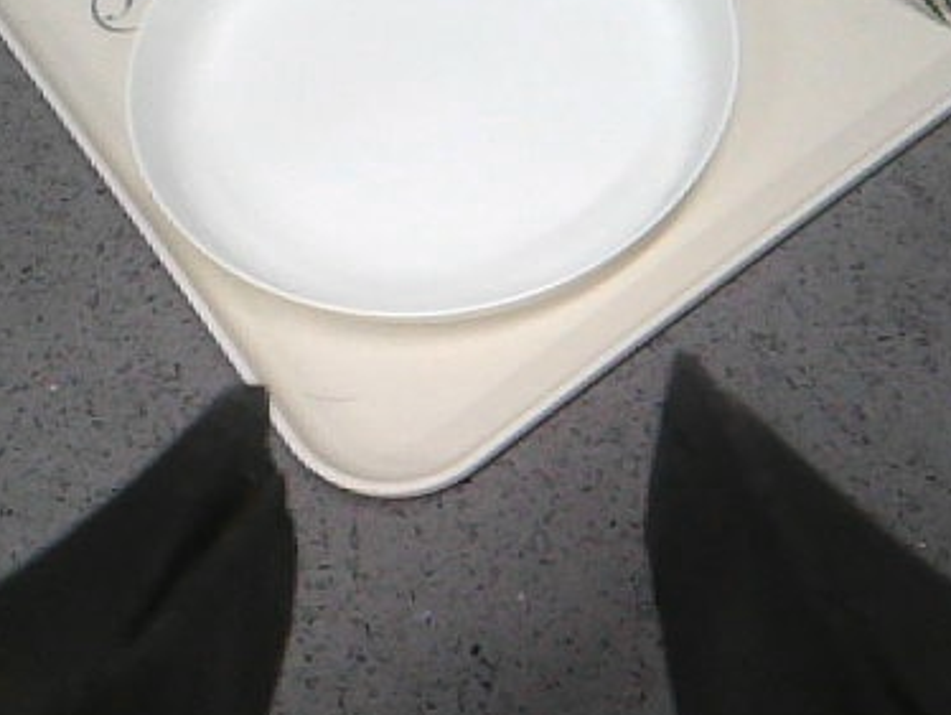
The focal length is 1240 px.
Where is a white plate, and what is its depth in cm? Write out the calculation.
Position in the image: (436, 77)
Edges: (130, 76), (736, 76)
Apparent span = 736 - 130 = 606 px
Real span ≈ 18.2 cm
Depth = focal length × real span / apparent span = 1240 × 18.2 / 606 = 37.2 cm
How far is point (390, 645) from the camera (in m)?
0.298
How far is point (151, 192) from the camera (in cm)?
35.3
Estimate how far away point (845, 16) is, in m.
0.388
